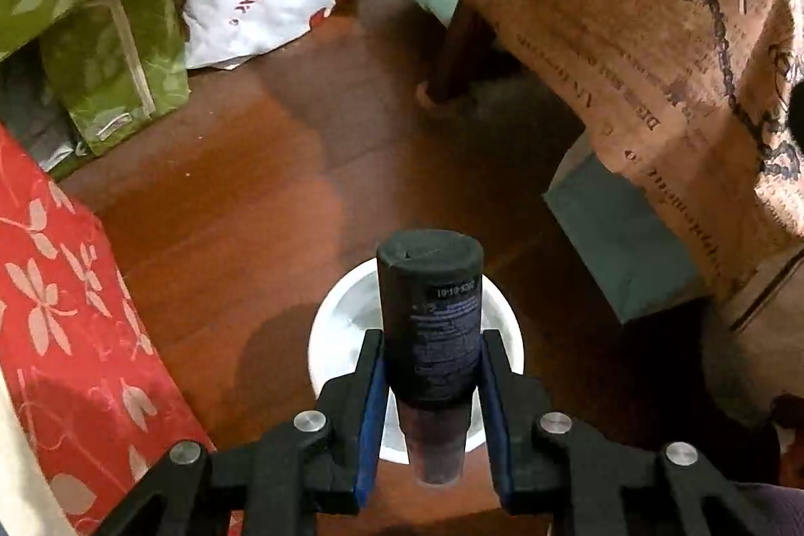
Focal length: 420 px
Give me the width of the dark cylindrical bottle at 431,318, please.
Answer: approx. 25 millimetres
Distance of the white bin at 333,338 from the lens?
Answer: approx. 350 millimetres
What is the depth value of the dark cylindrical bottle at 431,318?
Answer: approx. 95 millimetres
Please estimate how far the dark cylindrical bottle at 431,318 lies from the white bin at 333,338.
Answer: approx. 278 millimetres
